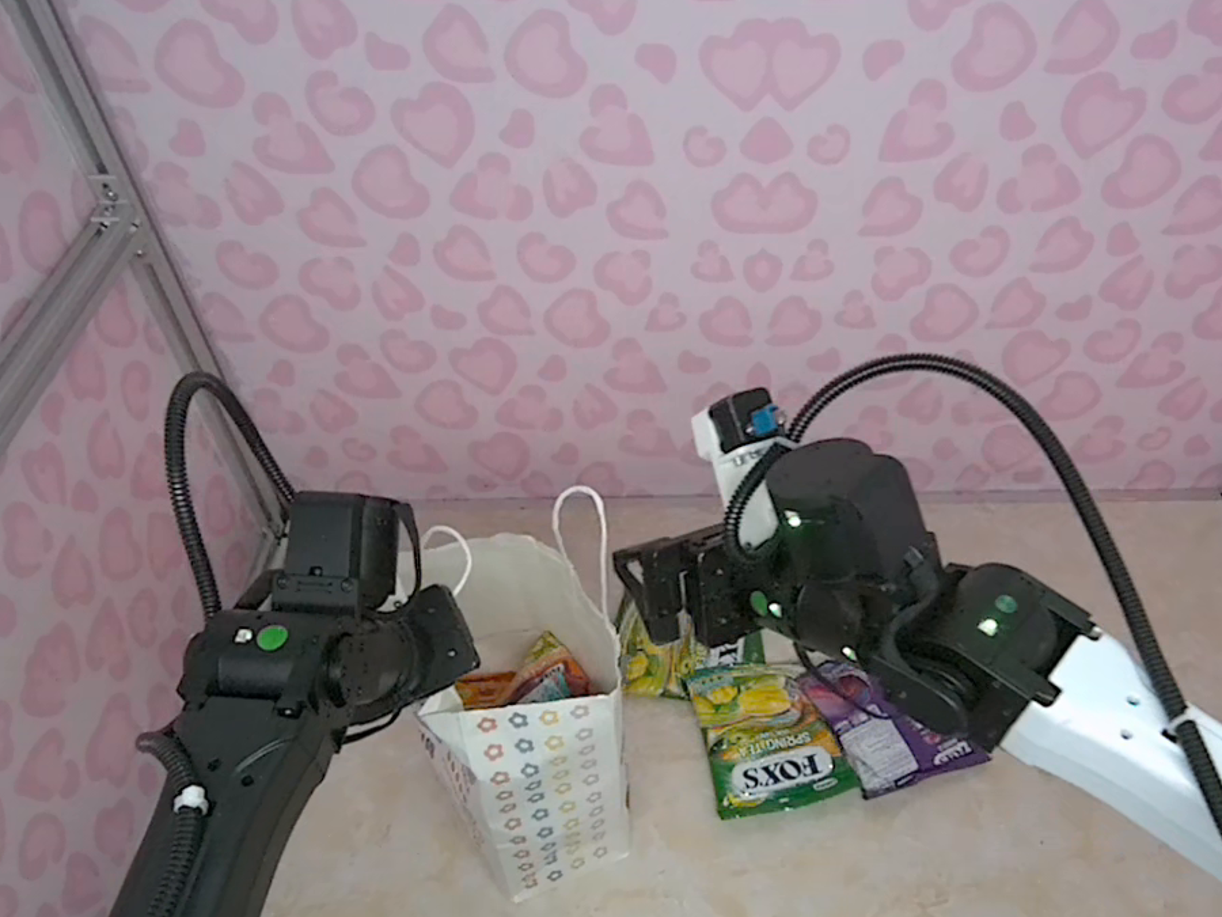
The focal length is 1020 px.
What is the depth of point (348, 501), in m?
0.572
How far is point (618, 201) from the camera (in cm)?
97.7
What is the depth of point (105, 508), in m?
0.946
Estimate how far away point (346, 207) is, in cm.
97.3
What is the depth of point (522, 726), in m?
0.745
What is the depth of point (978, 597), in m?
0.506
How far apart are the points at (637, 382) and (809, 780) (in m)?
0.479
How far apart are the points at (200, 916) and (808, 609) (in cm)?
32.7
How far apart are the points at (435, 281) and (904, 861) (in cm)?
73.6
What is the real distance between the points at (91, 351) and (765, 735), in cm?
71.9
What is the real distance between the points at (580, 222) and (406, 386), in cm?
28.7
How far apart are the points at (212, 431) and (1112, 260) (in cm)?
97.6
